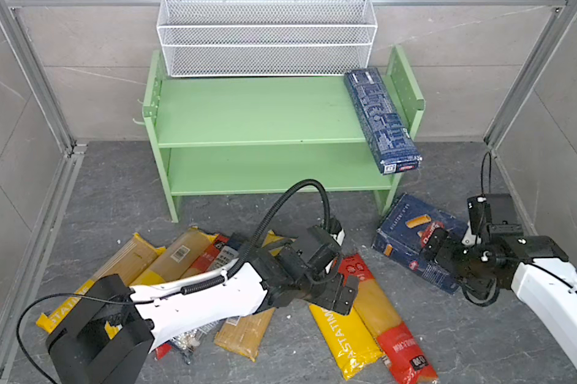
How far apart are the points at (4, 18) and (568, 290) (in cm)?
109.9
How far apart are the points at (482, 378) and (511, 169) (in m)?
0.608
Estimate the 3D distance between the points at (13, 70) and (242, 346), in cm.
80.8
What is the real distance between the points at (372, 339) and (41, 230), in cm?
81.6
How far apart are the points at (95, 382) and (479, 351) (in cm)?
74.2
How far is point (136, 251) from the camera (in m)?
0.987
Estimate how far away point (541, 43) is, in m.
1.018
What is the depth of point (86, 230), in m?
1.054
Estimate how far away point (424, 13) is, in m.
0.987
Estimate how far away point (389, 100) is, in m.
0.873
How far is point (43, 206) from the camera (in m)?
1.157
